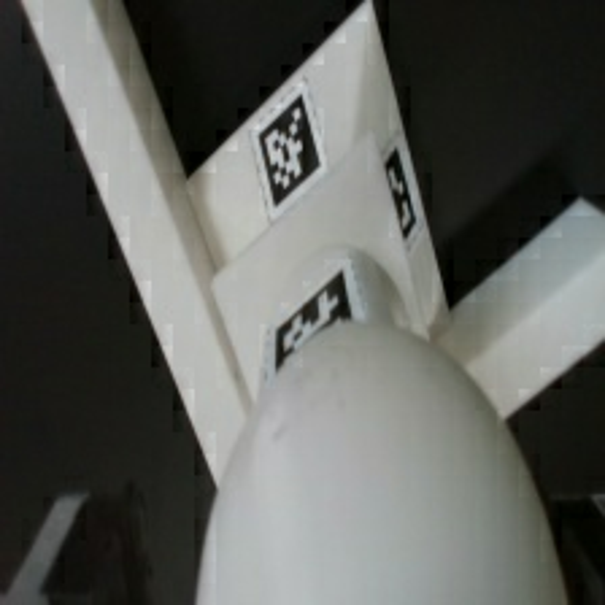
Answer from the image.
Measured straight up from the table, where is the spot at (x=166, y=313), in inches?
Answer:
1.2 inches.
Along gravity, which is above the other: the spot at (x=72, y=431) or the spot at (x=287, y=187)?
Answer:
The spot at (x=287, y=187).
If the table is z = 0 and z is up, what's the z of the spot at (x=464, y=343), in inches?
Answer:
0.8 inches.
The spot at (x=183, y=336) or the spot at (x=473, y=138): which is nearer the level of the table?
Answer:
The spot at (x=473, y=138).
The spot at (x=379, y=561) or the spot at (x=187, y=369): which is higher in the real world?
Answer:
The spot at (x=379, y=561).
